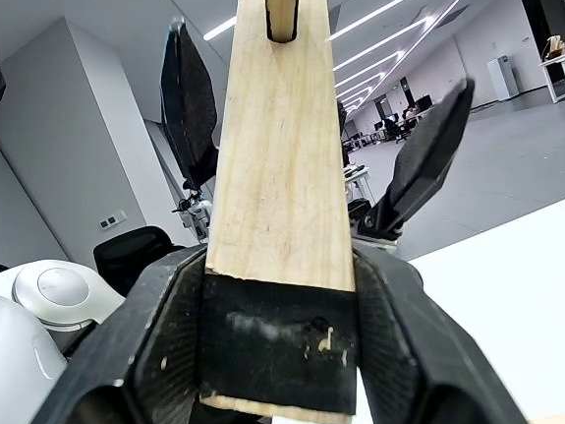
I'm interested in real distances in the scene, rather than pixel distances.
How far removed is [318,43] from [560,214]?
0.650 meters

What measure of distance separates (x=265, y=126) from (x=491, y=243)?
613mm

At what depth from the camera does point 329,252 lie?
0.082m

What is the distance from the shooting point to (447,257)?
59.0 cm

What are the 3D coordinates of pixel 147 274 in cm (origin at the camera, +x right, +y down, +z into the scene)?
(-3.3, 1.5, 7.2)

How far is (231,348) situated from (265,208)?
0.132ft

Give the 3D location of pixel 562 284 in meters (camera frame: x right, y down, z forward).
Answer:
(0.370, 0.096, 0.389)

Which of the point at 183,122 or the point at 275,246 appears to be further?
the point at 183,122

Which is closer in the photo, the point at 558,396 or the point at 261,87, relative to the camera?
the point at 261,87

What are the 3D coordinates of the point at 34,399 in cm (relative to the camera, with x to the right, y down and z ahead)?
(-13.3, 10.1, 15.1)

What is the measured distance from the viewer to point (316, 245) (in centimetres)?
8.4

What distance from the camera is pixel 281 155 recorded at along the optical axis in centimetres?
9.9

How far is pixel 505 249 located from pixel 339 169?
1.884 feet

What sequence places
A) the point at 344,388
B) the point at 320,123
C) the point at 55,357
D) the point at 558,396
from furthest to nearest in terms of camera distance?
the point at 558,396, the point at 55,357, the point at 320,123, the point at 344,388

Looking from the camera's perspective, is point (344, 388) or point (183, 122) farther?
point (183, 122)

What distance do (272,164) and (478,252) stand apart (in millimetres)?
597

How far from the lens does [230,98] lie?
0.359 ft

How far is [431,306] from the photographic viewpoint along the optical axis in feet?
0.197

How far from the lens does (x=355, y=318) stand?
74mm

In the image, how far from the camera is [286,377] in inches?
2.78

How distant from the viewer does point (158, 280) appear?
69 mm

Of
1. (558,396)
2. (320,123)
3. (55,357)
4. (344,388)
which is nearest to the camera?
(344,388)
